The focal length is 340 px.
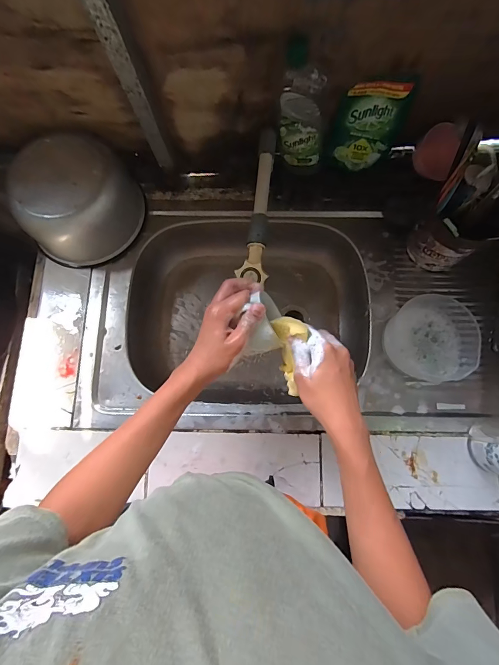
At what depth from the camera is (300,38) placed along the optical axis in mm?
440

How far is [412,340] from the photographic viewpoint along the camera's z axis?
0.622 metres

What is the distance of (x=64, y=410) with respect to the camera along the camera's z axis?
61.6cm

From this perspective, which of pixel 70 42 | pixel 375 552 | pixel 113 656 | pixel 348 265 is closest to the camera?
pixel 113 656

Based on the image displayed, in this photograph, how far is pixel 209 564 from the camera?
21.7 cm

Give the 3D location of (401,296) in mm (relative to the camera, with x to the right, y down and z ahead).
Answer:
(310, -73, 696)

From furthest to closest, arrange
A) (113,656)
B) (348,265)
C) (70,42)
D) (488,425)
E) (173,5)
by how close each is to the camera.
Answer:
(348,265) > (488,425) > (70,42) > (173,5) > (113,656)

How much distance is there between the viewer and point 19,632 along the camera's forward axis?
0.511 feet

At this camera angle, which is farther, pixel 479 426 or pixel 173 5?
pixel 479 426

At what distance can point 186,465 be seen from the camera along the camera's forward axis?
591 mm

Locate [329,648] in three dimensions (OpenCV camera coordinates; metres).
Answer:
(0.040, 0.159, 0.171)

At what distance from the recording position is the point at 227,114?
58.8 cm

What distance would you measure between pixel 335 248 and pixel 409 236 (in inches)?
5.74

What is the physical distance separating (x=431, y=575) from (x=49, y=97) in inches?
51.78

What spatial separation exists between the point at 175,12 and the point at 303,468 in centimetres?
68.4

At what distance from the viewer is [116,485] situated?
35.9 cm

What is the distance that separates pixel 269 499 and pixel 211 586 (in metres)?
0.149

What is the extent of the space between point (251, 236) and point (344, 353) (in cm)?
26.4

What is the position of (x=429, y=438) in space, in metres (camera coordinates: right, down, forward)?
(0.312, 0.184, 0.590)

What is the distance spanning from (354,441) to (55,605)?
0.291 m

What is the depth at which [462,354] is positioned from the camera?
618 millimetres

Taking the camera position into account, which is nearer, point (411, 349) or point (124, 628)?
point (124, 628)

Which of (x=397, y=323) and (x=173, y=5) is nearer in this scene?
(x=173, y=5)
